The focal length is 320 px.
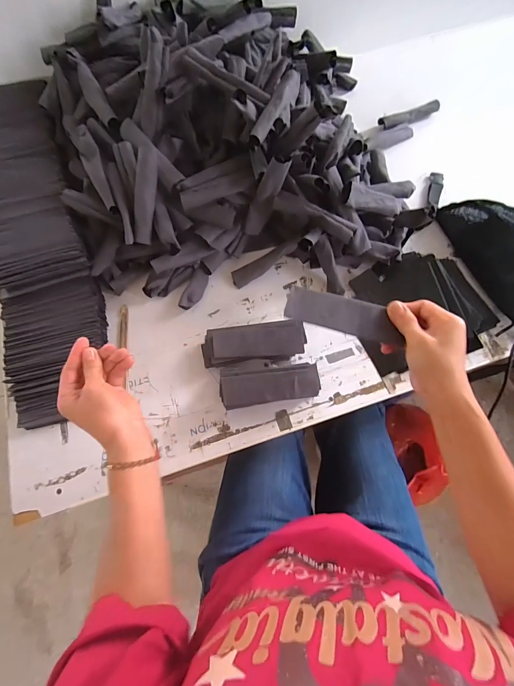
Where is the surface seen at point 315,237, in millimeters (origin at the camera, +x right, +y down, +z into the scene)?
(99, -177, 546)

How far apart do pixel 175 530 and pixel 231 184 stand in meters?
1.158

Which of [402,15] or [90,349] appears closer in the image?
[90,349]

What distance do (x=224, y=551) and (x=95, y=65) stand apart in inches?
34.97

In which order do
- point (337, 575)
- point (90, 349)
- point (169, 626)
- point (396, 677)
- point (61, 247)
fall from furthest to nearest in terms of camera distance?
point (61, 247)
point (90, 349)
point (337, 575)
point (169, 626)
point (396, 677)

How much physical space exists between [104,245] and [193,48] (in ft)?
1.162

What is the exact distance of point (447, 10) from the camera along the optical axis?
107.2 centimetres

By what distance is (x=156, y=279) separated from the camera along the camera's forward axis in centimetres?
60.2

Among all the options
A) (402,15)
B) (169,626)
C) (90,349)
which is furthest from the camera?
(402,15)

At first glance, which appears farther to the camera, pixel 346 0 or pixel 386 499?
pixel 346 0

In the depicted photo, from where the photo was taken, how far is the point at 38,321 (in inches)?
21.41

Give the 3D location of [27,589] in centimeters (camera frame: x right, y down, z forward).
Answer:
(-78.8, 84.7, 111.1)

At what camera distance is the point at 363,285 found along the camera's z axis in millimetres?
614

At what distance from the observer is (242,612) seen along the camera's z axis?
10.76 inches

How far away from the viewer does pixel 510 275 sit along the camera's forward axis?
578 mm

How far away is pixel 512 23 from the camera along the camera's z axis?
1005 millimetres

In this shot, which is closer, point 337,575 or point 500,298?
point 337,575

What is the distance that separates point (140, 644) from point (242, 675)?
4.36 inches

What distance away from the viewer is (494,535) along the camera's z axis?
330mm

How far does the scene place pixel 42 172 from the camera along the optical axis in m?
0.580

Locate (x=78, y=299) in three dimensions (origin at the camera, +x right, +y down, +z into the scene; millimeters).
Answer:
(-308, -75, 558)

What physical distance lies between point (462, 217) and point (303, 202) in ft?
1.074

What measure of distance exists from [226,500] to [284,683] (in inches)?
14.57
